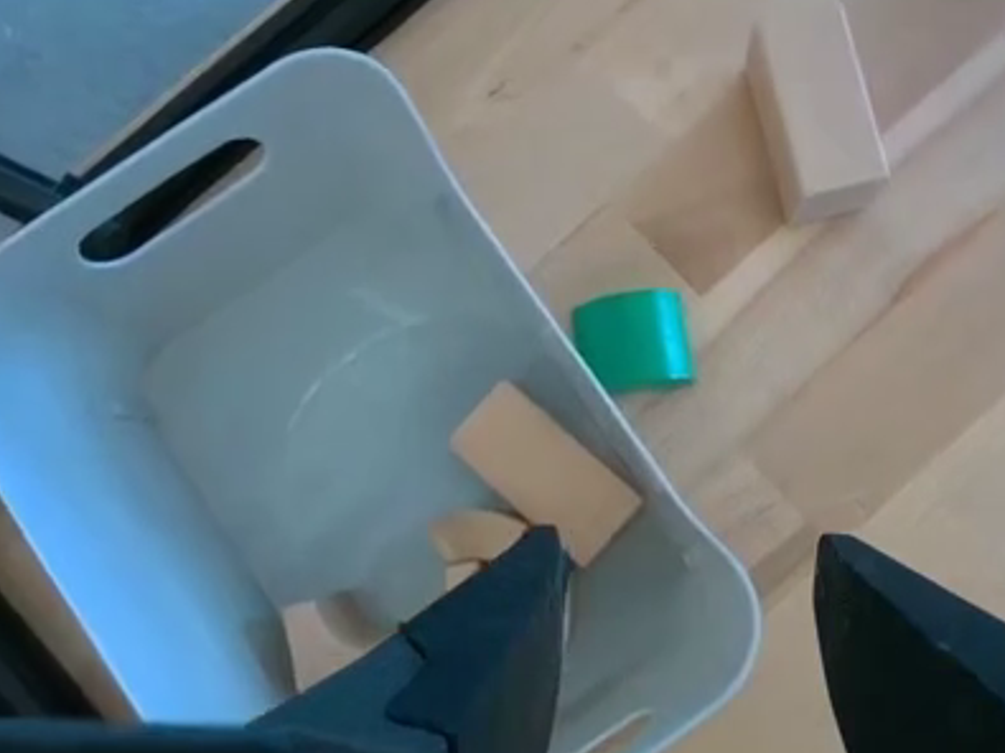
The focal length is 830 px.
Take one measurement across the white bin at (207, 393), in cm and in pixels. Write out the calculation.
Real size: about 14.0 cm
Edges: (105, 658), (562, 334)
Apparent size = sqrt((562 - 105)^2 + (658 - 334)^2) = 560 px
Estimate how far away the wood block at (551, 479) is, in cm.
26.8
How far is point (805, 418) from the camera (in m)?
0.28
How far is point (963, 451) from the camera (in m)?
0.28
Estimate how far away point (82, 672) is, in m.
0.27
